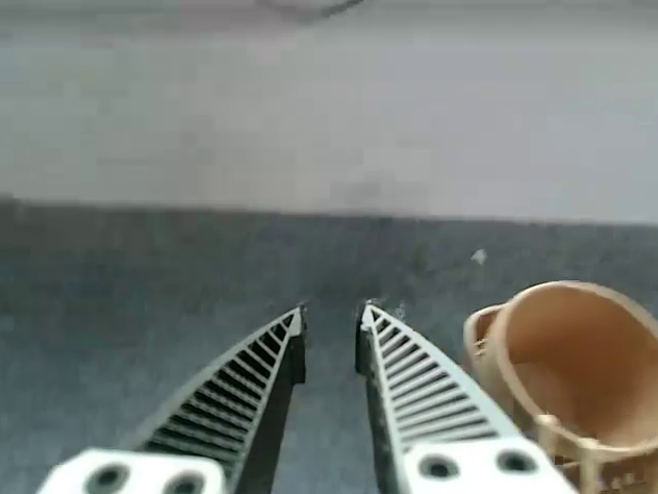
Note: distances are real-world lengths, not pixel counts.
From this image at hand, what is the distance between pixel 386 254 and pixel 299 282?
3.91 inches

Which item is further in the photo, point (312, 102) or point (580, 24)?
point (312, 102)

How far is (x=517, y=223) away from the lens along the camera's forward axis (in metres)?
0.527

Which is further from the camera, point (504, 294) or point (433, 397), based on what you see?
point (504, 294)

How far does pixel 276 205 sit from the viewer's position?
52.9 centimetres

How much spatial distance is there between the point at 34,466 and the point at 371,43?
16.76 inches

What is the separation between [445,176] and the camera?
18.70 inches

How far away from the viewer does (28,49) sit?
0.399 metres

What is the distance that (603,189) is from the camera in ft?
1.546

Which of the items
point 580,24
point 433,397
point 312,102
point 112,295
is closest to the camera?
point 433,397

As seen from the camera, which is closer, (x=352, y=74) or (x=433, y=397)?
(x=433, y=397)

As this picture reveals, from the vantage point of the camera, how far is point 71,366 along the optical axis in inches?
16.88

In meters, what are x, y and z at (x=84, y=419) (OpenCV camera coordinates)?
(-0.204, 0.144, 0.394)

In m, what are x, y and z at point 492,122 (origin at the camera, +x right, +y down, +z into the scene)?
(0.145, -0.110, 0.418)

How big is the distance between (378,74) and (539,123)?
0.150 metres

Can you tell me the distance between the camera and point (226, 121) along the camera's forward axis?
1.449 feet

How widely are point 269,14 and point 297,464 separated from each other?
1.119ft

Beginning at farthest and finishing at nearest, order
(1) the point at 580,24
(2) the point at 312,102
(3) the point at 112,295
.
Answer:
1. (3) the point at 112,295
2. (2) the point at 312,102
3. (1) the point at 580,24

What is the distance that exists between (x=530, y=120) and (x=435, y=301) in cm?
18.6

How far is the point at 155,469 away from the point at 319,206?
0.459m

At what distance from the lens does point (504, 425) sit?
0.086 meters

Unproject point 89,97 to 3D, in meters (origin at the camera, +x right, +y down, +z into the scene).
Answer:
(-0.220, -0.137, 0.433)

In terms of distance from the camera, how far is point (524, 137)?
16.84 inches
